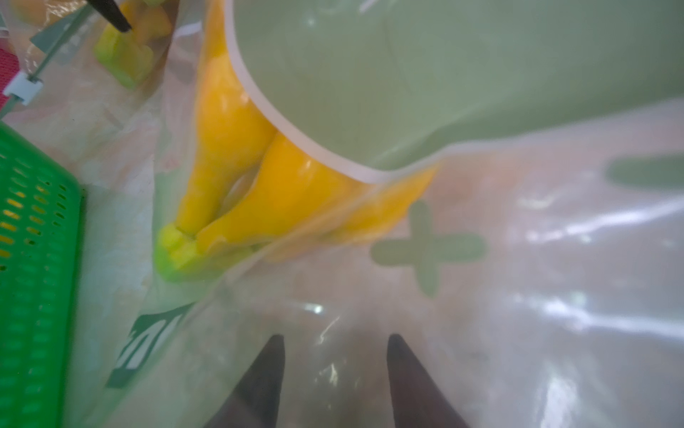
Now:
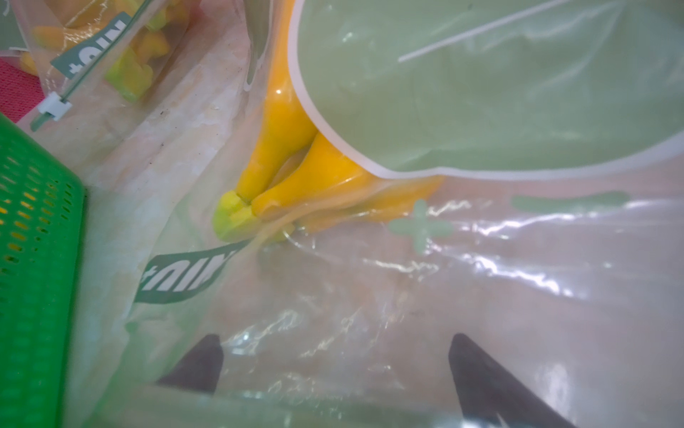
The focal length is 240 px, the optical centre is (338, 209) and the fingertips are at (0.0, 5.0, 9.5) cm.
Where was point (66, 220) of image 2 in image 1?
[59, 228]
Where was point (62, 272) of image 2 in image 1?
[56, 289]
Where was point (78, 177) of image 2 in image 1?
[74, 177]
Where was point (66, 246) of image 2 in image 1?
[60, 259]
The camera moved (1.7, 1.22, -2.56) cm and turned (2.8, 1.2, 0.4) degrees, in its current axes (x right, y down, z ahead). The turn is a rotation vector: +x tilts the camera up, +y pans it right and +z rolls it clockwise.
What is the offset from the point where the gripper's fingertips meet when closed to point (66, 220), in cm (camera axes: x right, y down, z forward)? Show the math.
Same point in image 1: (59, 228)
Lens distortion: small
Without the rotation = (59, 228) rotated by (-2.8, -1.2, -0.4) degrees = (46, 243)
Parallax in y = 243 - 220 = 23 px
Pixels from centre = 243 - 209 = 34 px
Depth = (focal length * move down - pixels from centre * move ahead) / parallax = (240 * 1.22 - 34 * (-2.56)) / 23 = (292.8 - (-87.04)) / 23 = 379.84 / 23 = 16.5 cm
Right of the camera = (x - centre x) * depth / focal length = (66 - 338) * 16.5 / 240 = -18.7 cm
Down from the camera = (y - centre y) * depth / focal length = (220 - 209) * 16.5 / 240 = 0.8 cm
From the fingertips = (right, down, depth) - fingertips = (-18.7, 0.8, 16.5) - (0.0, 5.0, 9.5) = (-18.7, -4.2, 7.0) cm
Would closing now pinch that exact spot? no
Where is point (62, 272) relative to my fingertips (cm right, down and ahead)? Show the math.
Same point in image 1: (56, 289)
Lens distortion: small
Without the rotation = (56, 289) rotated by (-2.8, -1.2, -0.4) degrees = (39, 307)
Parallax in y = 307 - 272 = 35 px
Pixels from centre = 307 - 209 = 98 px
Depth = (focal length * move down - pixels from centre * move ahead) / parallax = (240 * 1.22 - 98 * (-2.56)) / 35 = (292.8 - (-250.88)) / 35 = 543.68 / 35 = 15.5 cm
Right of the camera: about -17.9 cm
Down from the camera: about 3.8 cm
From the fingertips = (right, down, depth) - fingertips = (-17.9, 3.8, 15.5) - (0.0, 5.0, 9.5) = (-17.9, -1.2, 6.0) cm
Would closing now pinch that exact spot? no
